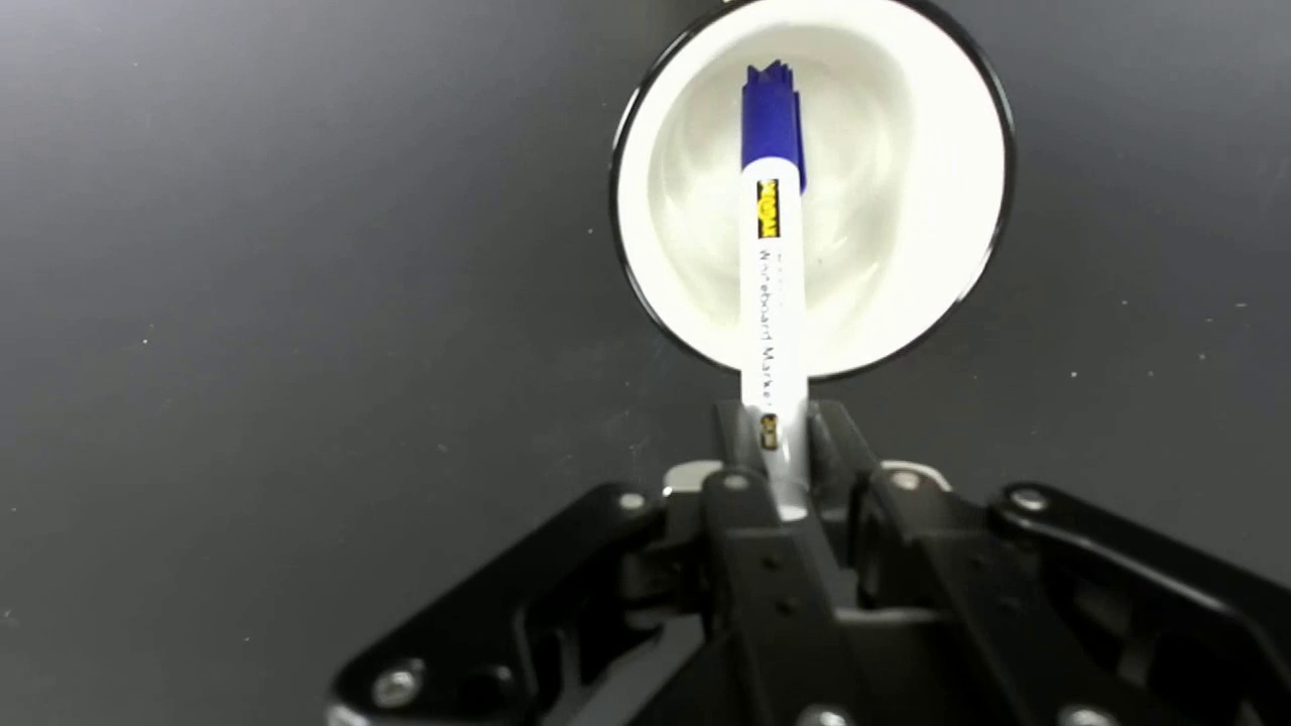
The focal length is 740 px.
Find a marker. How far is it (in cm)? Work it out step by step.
Location: (773, 177)
Endpoints: (740, 291), (803, 290)
Apparent size = √((803 - 740)² + (291 - 290)²) = 63 px
True size ≈ 1.5 cm
Depth = focal length · true size / apparent size = 740 · 1.5 / 63 = 17.6 cm
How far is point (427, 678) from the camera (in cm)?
8.3
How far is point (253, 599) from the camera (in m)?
0.33
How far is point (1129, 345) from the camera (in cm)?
27.8
